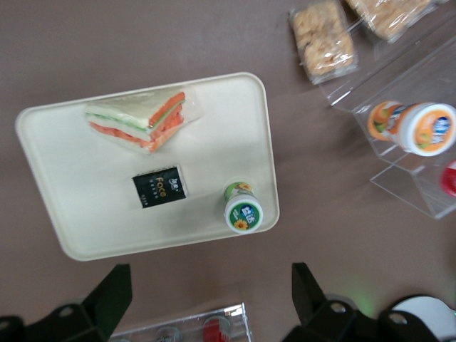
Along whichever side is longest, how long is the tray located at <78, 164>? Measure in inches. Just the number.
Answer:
15.2
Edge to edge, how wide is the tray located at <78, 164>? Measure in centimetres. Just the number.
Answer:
26.9
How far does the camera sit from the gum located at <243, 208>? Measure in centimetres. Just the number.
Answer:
38.7
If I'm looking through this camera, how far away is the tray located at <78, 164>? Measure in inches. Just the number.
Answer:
17.3
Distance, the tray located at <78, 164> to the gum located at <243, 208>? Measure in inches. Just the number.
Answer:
10.8
